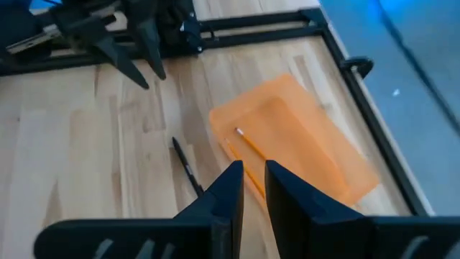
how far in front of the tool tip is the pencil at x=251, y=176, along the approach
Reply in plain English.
Projected onto the approach axis, the distance from the fingertips to the pencil at x=251, y=176 comes to 268 mm.
